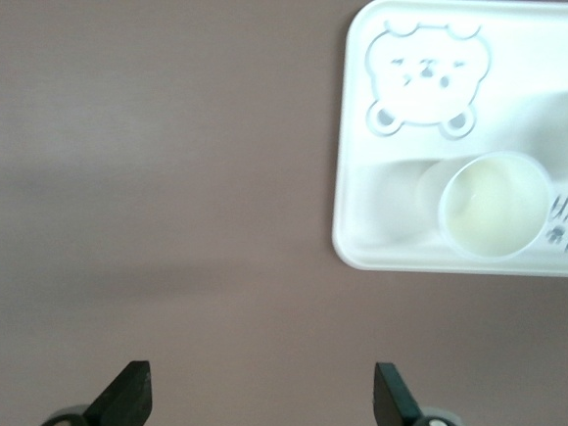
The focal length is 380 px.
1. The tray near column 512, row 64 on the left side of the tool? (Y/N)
N
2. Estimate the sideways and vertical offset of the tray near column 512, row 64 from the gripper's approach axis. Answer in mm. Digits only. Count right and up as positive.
(197, 193)
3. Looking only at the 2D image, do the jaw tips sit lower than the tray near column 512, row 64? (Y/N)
Y
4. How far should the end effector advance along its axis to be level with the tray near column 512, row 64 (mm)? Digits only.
165
